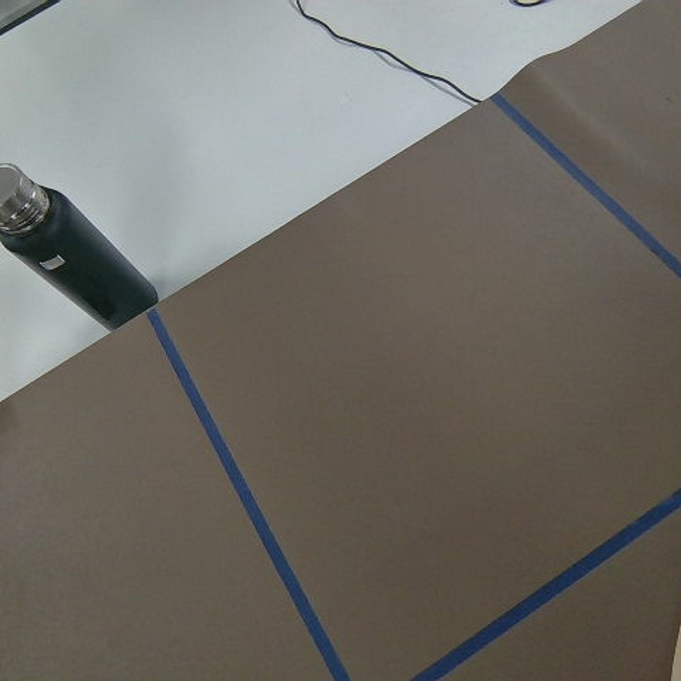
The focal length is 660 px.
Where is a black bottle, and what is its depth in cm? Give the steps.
Pixel: (39, 223)
Opposite edges: (35, 271), (87, 220)
Span in pixels = sqrt((87 - 35)^2 + (271 - 220)^2) = 73 px
Real span: about 6.7 cm
Distance = focal length * real span / span in pixels = 660 * 6.7 / 73 = 60.6 cm
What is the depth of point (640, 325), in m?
0.540
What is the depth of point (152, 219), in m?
0.817
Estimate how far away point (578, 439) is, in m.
0.512
